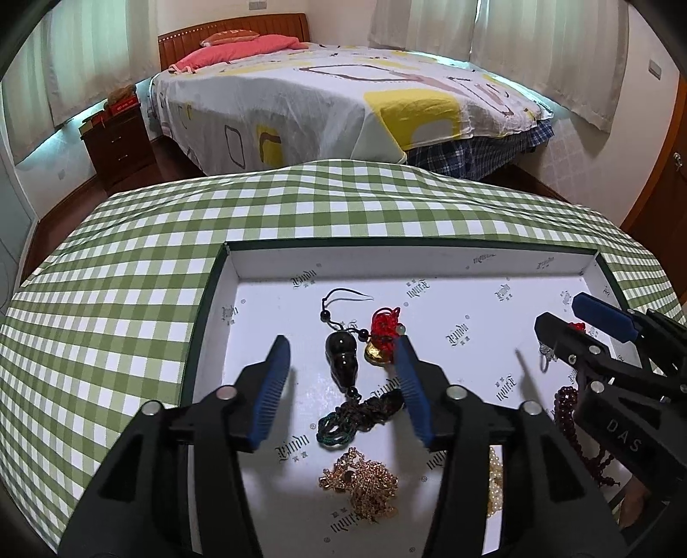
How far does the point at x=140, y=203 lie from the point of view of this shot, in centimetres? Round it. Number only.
28
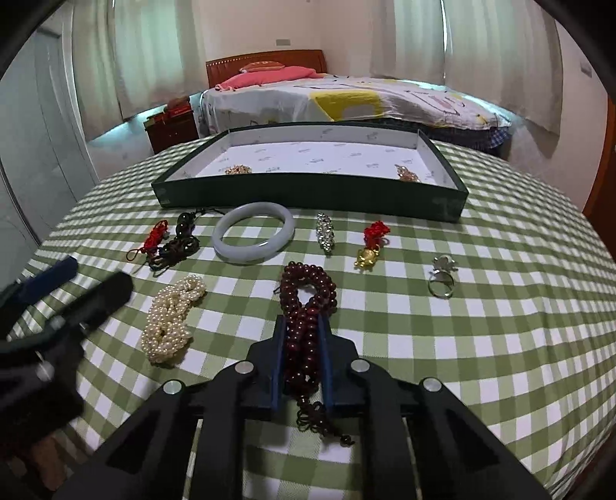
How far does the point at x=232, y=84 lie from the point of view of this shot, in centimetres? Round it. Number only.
153
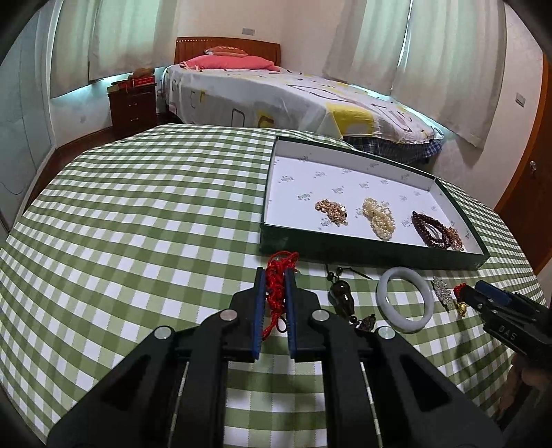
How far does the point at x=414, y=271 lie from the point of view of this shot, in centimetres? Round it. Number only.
18
